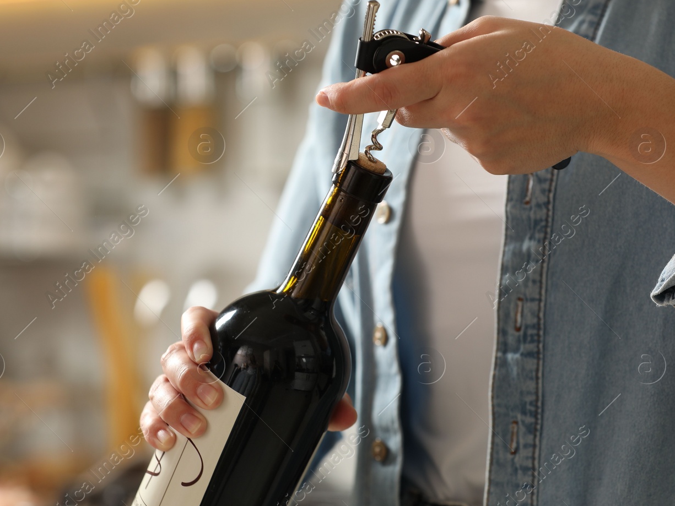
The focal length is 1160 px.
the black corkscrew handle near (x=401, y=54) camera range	58.1 cm.
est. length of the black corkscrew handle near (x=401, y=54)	12.0 cm.
